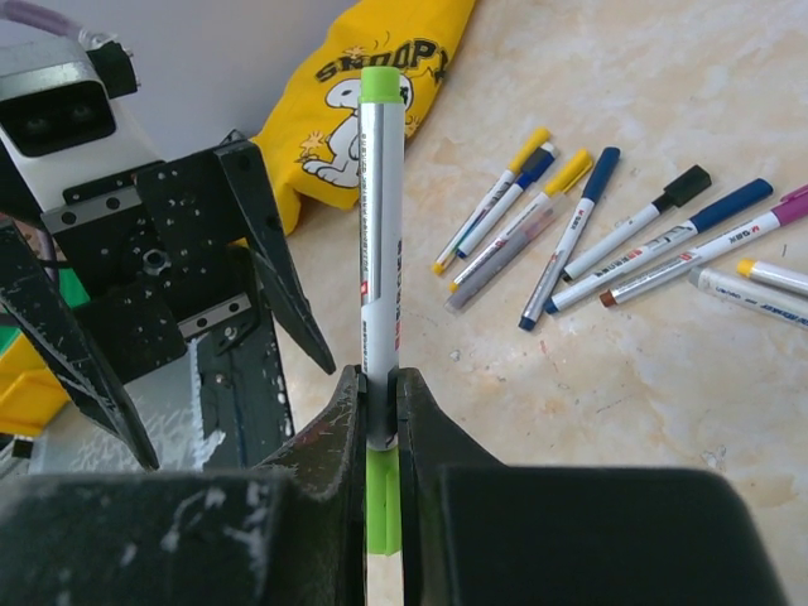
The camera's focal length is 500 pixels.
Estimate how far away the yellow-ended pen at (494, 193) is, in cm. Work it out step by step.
Actual span ≈ 14.0 cm
Edge pixels: (434, 270), (545, 129)
Span in the image = √((545 − 434)² + (270 − 129)²) = 179 px
Depth = focal length × actual span / span in the image = 500 × 14.0 / 179 = 39.1 cm
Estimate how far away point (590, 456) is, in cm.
28.2
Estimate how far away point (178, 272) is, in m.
0.27
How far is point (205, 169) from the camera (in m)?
0.25
